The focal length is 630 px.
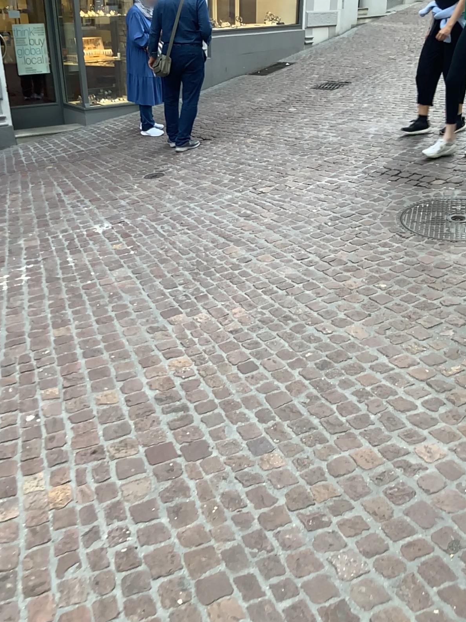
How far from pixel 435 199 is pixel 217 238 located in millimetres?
1549

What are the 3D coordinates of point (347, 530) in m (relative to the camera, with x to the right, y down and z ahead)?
(0.34, 0.65, 1.89)

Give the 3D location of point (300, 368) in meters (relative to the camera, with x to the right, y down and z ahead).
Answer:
(0.28, 0.24, 2.70)

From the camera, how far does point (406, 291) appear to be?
3.26 m

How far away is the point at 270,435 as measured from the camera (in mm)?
2313

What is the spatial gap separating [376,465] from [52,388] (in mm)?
1396

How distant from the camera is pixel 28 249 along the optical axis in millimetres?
4362

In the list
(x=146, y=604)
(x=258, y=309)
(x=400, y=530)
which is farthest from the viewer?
(x=258, y=309)

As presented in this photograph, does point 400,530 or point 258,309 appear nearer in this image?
point 400,530

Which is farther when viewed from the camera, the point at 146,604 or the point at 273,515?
the point at 273,515

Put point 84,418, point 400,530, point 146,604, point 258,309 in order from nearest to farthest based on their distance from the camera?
1. point 146,604
2. point 400,530
3. point 84,418
4. point 258,309

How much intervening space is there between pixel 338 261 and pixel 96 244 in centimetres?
168

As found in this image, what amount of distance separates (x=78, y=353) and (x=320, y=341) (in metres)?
1.13

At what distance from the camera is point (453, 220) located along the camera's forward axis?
4.05m

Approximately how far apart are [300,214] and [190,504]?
2766 mm

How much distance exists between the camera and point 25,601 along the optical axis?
1.75m

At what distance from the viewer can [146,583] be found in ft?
5.79

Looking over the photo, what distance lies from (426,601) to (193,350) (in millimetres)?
1530

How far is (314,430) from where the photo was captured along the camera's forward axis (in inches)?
91.5

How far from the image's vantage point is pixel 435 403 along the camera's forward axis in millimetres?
2404

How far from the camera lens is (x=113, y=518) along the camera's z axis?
200 centimetres

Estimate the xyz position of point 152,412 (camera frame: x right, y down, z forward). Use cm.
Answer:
(-32, 40, 249)

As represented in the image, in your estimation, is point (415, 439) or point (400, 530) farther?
point (415, 439)
